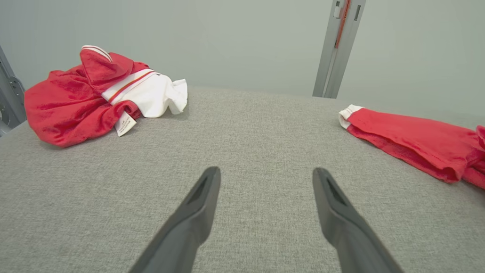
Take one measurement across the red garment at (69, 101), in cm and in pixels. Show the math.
Actual span ~ 17.9 cm
Endpoints: (28, 122), (146, 65)
Span in pixels = sqrt((146 - 28)**2 + (122 - 65)**2) = 131 px
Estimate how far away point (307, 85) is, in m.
0.715
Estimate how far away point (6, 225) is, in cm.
17.5
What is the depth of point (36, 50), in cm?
66.3
